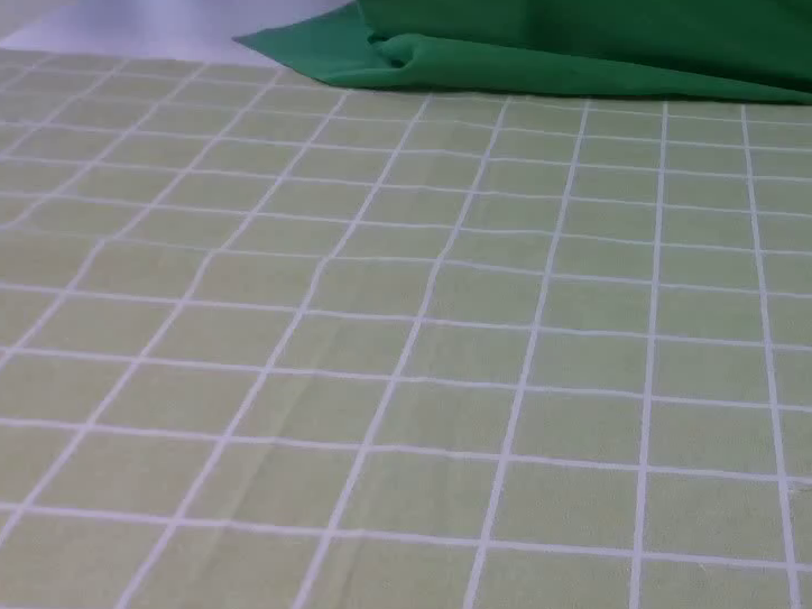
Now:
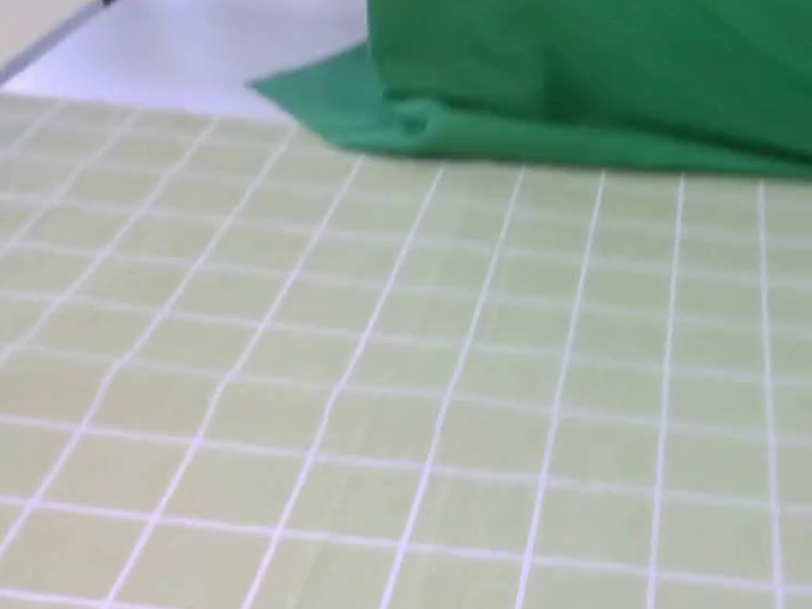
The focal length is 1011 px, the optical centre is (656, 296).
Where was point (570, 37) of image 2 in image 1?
out of view
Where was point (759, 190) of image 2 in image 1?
[741, 111]
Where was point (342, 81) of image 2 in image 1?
[329, 35]
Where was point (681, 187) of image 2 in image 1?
[664, 109]
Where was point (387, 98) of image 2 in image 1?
[373, 40]
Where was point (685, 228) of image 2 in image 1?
[670, 140]
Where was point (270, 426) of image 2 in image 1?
[259, 289]
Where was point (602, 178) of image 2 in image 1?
[587, 103]
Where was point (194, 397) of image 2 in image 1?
[181, 268]
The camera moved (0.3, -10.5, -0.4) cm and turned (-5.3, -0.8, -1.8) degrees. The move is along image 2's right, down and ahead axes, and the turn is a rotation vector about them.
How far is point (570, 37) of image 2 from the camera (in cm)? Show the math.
Same point in image 1: out of view, so can't triangulate
Depth by eye: about 60.3 cm
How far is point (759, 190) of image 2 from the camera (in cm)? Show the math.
Same point in image 1: (741, 111)
Lens distortion: small
Corrected for the turn = (741, 111) rotated by (5.3, 0.8, 1.8) degrees = (765, 15)
Disparity in y = 15 - 190 = -175 px
Pixels from centre = 15 - 296 = -281 px
Depth = (focal length * move down - pixels from centre * move ahead) / disparity = (1011 * (-10.5) - (-281) * (-0.4)) / (-175) = (-10615.5 - 112.4) / (-175) = -10727.9 / (-175) = 61.3 cm
